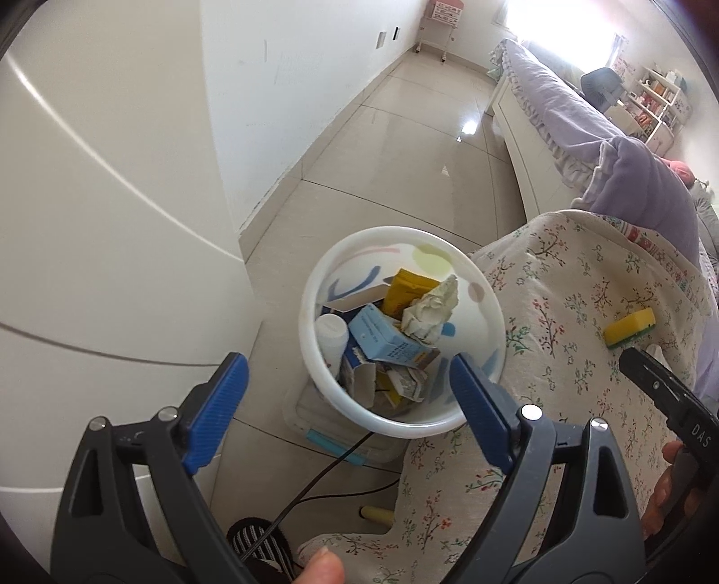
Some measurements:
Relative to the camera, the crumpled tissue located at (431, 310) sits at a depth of 26.5 cm.
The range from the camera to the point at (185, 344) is 22.1 cm.
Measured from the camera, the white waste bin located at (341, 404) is 17.9 cm away.
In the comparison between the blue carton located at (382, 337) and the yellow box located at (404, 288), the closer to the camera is the blue carton.
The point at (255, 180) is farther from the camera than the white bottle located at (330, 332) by 22.8 cm.
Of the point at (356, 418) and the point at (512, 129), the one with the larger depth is the point at (512, 129).
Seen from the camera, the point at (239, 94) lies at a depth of 30.7 cm.
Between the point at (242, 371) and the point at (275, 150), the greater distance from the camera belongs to the point at (275, 150).
